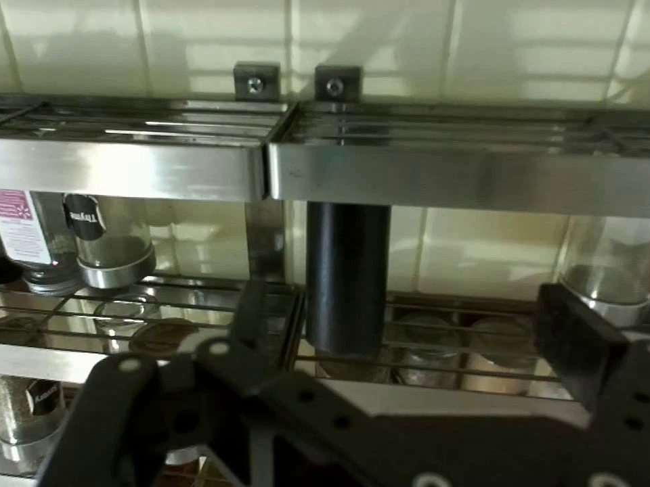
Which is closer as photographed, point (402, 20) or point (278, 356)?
point (402, 20)

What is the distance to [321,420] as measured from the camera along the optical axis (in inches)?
3.32

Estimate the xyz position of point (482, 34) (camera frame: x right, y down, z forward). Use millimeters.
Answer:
(79, -106, 254)

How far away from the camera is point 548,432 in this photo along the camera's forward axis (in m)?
0.09

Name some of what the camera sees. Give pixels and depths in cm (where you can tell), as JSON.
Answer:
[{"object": "labelled bottle", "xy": [27, 230], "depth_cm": 27.7}, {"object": "clear jar", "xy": [613, 260]}, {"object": "thyme jar", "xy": [112, 237], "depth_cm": 27.9}]

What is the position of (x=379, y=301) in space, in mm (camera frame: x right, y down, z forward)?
(26, 28, 242)

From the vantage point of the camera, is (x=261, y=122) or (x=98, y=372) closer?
(x=98, y=372)

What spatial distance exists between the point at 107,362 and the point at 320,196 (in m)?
0.12

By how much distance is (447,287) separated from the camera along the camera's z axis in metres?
0.33

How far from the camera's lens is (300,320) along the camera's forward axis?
31.3 centimetres

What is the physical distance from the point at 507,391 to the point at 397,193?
13.6 cm

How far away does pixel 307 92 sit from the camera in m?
0.28

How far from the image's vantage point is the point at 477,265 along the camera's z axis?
12.47 inches

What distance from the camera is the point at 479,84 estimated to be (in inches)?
10.48

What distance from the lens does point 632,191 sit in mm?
197

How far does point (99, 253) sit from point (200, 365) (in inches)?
7.84

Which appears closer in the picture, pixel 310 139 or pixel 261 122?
pixel 310 139

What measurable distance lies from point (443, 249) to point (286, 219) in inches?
3.96
